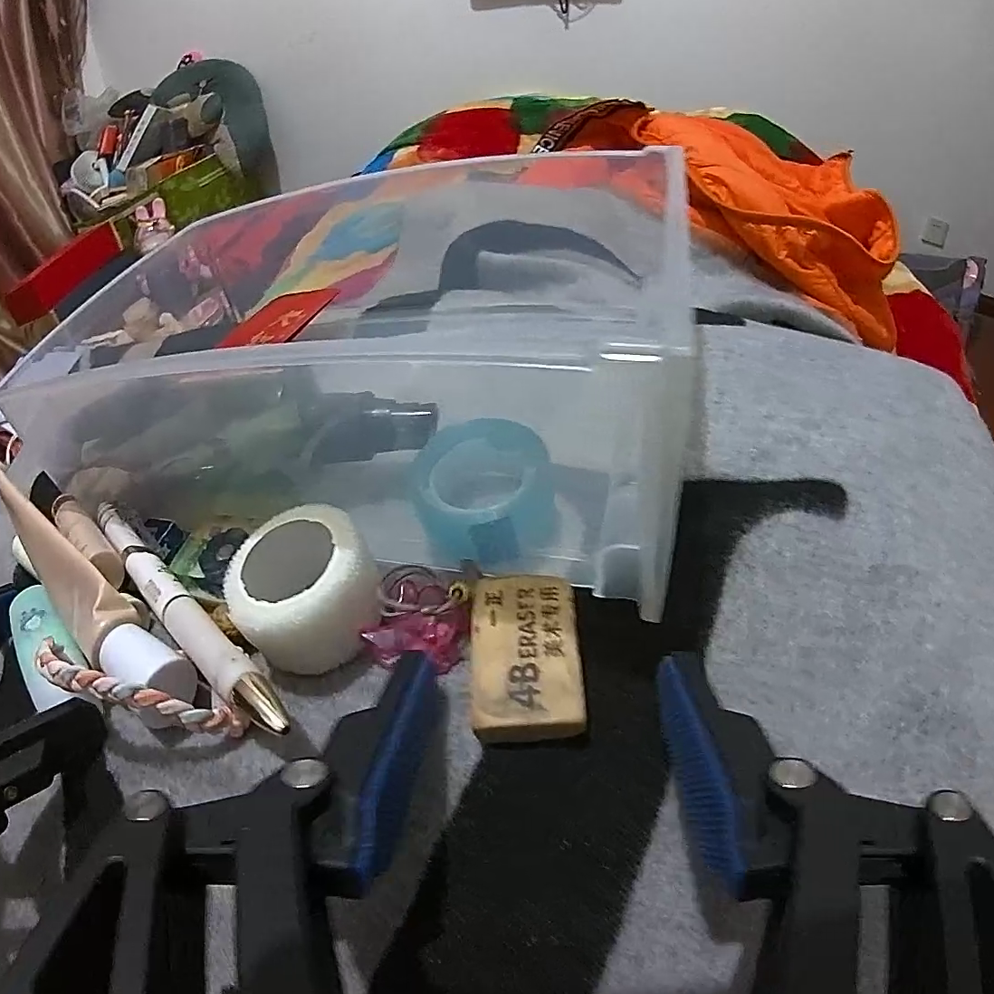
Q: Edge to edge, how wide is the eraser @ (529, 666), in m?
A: About 0.025 m.
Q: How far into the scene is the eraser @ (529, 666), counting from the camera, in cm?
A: I'd say 12.0 cm.
